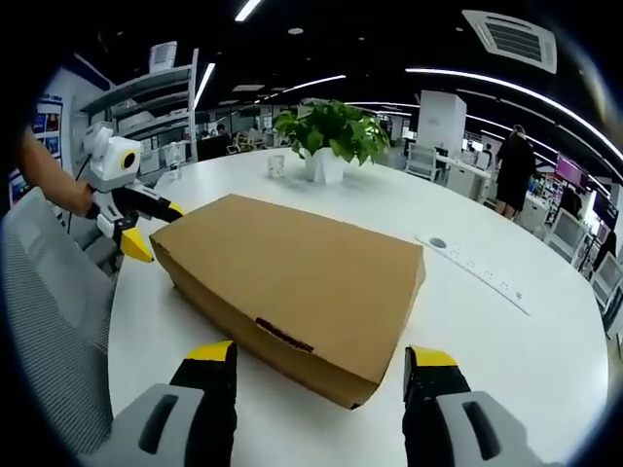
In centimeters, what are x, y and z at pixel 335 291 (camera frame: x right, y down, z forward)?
(1.0, 2.6, 13.0)

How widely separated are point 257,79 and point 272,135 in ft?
6.088

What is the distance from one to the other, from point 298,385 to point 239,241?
14.7 centimetres

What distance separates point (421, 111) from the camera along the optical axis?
4.012 metres

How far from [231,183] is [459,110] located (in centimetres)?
591.4

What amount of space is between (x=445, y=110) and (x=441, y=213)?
210.53 inches

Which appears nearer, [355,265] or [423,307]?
[355,265]

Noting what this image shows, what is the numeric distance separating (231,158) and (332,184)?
40.14 inches

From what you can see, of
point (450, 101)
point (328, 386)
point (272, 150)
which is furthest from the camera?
point (450, 101)

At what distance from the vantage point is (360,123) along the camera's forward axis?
521mm

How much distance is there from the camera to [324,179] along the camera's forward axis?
0.678 metres

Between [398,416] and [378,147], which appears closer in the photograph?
[398,416]

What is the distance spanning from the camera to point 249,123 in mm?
5509

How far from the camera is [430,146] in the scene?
13.936 feet

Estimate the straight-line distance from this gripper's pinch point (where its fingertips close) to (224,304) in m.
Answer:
0.082

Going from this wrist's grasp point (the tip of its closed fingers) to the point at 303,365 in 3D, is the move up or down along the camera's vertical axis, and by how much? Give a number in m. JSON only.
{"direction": "down", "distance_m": 0.018}

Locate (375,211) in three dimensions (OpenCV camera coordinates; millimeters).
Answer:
(141, -99, 502)

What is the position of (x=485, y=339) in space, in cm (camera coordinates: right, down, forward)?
(22.1, 11.8, 18.9)

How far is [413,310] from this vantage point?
0.241m

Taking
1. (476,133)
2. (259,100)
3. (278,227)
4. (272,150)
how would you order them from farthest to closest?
(259,100) → (476,133) → (272,150) → (278,227)

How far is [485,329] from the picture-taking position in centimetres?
20.2

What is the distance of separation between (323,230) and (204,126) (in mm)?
6822

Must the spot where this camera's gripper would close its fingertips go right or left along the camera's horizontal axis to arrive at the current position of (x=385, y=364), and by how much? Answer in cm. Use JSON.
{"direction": "right", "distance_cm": 2.3}

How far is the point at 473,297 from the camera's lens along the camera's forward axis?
0.837ft

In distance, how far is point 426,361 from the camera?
0.257 feet

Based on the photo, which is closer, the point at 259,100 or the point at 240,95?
the point at 240,95

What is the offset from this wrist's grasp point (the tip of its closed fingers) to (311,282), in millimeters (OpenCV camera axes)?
(-16, -34, 9)
